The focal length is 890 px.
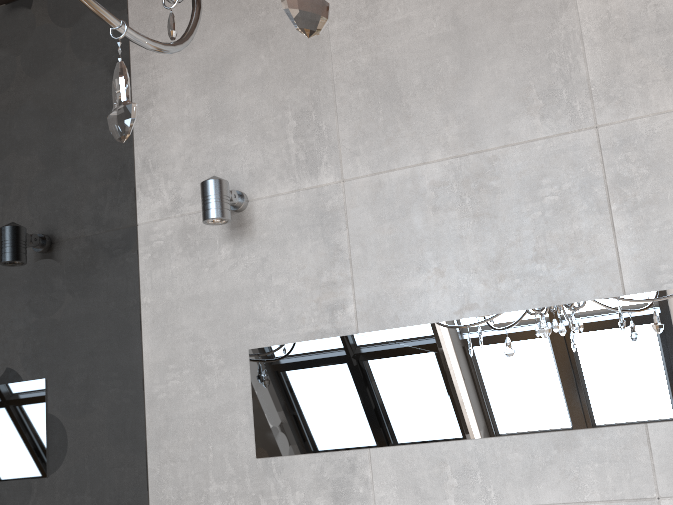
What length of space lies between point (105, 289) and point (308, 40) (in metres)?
1.17

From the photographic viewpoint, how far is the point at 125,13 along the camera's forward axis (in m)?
3.60

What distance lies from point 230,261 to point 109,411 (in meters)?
0.68

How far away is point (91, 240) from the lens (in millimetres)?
3143

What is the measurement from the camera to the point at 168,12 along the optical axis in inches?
139

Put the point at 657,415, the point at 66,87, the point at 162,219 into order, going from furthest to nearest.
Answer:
the point at 162,219 → the point at 66,87 → the point at 657,415

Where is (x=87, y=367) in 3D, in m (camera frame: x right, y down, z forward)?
(-0.85, 0.39, 3.00)

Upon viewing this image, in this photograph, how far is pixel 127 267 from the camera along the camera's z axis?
131 inches

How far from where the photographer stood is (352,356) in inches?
117

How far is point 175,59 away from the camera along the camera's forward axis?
348cm

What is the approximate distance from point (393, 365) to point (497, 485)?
50 centimetres

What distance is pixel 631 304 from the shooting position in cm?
267

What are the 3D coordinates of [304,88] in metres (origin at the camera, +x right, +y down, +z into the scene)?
(-0.12, -0.60, 3.24)

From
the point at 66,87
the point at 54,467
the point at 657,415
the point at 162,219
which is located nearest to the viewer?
the point at 657,415

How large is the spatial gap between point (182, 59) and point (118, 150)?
17.4 inches

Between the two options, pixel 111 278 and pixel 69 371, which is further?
pixel 111 278

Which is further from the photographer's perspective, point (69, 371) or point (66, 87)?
point (66, 87)

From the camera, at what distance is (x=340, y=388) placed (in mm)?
2979

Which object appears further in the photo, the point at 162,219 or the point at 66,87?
the point at 162,219

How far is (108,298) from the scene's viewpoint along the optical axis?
3.18m

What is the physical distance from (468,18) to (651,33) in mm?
599

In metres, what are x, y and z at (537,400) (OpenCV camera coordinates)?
(0.61, 0.45, 2.73)

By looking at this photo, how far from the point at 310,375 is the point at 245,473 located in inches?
16.3
